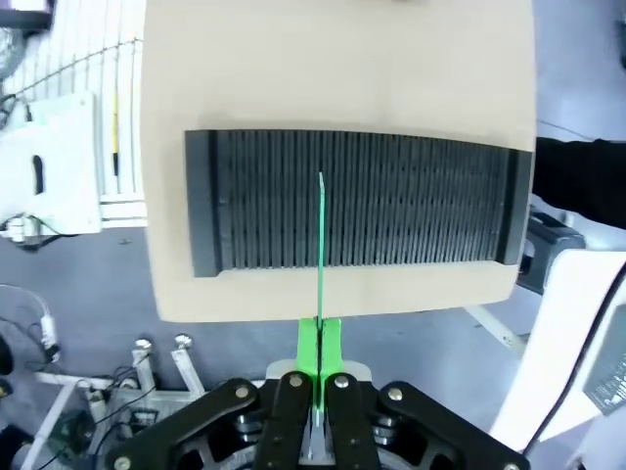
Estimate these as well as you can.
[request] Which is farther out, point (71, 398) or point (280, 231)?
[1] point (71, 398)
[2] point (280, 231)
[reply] 1
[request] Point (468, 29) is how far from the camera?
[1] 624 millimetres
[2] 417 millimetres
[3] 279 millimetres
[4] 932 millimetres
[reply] 2
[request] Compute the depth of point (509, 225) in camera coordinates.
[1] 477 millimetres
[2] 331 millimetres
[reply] 1
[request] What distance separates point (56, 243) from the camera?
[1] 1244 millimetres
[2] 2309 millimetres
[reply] 1
